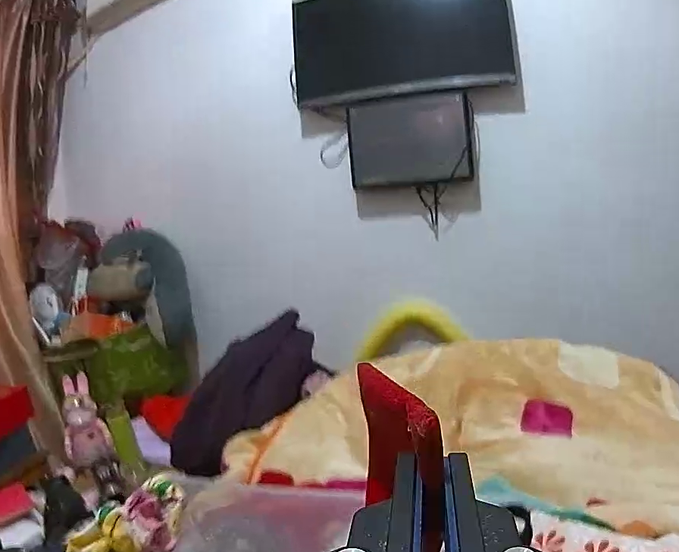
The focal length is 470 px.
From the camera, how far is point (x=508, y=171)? Measured from the camera, point (x=508, y=171) is 4.7 ft away.
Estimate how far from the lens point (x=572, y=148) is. The camera's distance to point (x=572, y=148) comes out to 4.5 ft.
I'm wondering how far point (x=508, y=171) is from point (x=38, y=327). Between point (x=38, y=327) and point (x=508, y=171), the distance is 6.2 ft.
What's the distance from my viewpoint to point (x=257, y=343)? From the viewpoint of this photo, point (x=257, y=343) is 3.5 ft away.
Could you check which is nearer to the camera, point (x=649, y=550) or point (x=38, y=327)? Of point (x=649, y=550) and point (x=38, y=327), the one in front from the camera's view is point (x=649, y=550).
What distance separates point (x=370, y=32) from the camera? Point (x=370, y=32) has a depth from the camera of 4.8 ft.
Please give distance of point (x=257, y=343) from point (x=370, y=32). The distance of point (x=257, y=343) from point (x=370, y=32) is about 3.6 ft.
